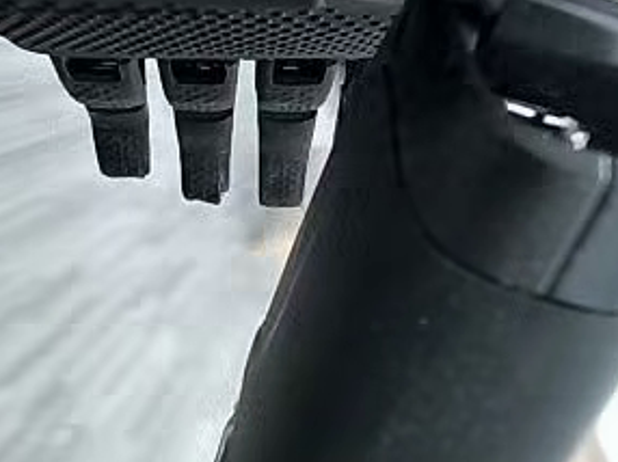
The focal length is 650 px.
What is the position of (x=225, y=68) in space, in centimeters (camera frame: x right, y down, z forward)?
(-1.8, -3.6, 14.1)

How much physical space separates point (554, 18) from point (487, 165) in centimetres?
1.5

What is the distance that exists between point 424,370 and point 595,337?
0.014 m

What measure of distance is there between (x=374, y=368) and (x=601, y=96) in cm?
3.0

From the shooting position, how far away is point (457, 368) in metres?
0.056

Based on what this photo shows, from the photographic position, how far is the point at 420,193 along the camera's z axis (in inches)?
2.07

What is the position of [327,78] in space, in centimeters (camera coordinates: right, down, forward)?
(0.4, -3.2, 13.3)

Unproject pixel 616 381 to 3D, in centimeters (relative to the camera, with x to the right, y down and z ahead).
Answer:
(2.6, 1.3, 6.0)

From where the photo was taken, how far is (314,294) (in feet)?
0.200

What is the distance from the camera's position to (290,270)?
66 millimetres

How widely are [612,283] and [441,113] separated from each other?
19 millimetres

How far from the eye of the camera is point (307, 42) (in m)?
0.095

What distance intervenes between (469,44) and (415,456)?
36mm

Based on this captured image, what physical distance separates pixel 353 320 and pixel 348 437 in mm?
11

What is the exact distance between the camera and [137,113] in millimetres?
161

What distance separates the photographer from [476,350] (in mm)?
55

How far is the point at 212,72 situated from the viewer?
0.465ft

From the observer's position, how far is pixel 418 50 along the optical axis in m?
0.054
